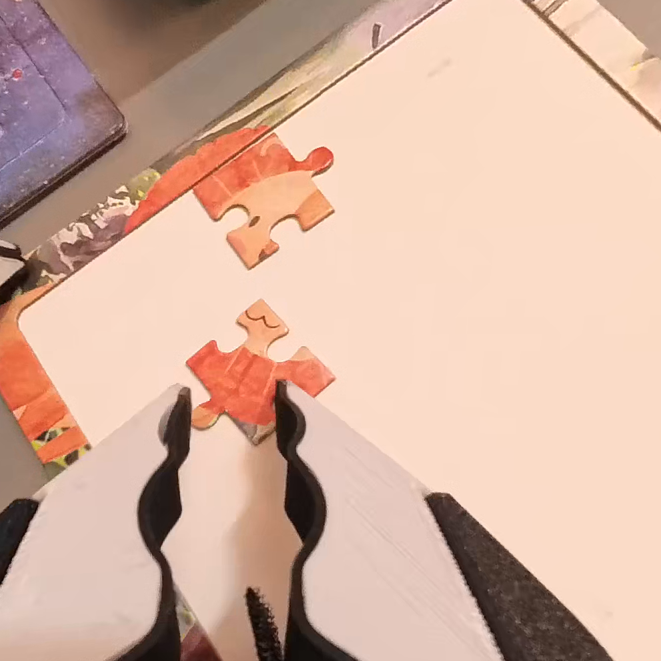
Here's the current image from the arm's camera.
### Need the closer of the spot at (247,482) and the spot at (494,201) to the camera.
spot at (247,482)

### How far is the spot at (65,271) from where the picture was taken? Answer in centimeters. Leave out the unit.
17.0

### How much distance separates the camera from the spot at (89,99)? Answer in centimeters. Leave out the unit.
18.9

### How far does the camera sit from the spot at (383,483)? Answer in centimeters. Leave out the unit.
9.6

### is the camera less than 8 cm away from the spot at (244,324)
No.

### what is distance of the spot at (459,403) to the camera
Answer in centimeters. Leave out the unit.
15.7

